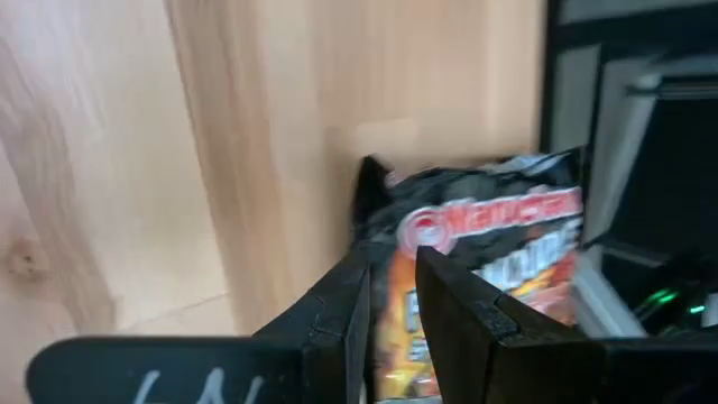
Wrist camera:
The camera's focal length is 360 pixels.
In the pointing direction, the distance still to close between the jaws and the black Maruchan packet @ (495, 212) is 5 cm.
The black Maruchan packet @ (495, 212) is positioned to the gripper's right.
